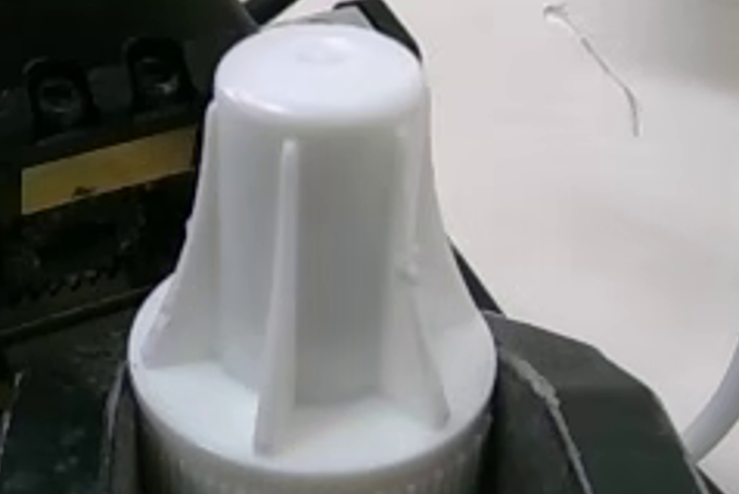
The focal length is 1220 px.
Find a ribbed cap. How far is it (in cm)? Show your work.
Location: (312, 306)
Edges: (128, 357), (483, 323)
Size in the image = √((483 − 128)² + (357 − 323)²) = 357 px
Actual size ≈ 2.4 cm
Distance = focal length × actual size / size in the image = 1220 × 2.4 / 357 = 8.2 cm
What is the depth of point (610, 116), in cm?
30.8
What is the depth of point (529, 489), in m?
0.077
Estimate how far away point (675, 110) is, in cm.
29.1
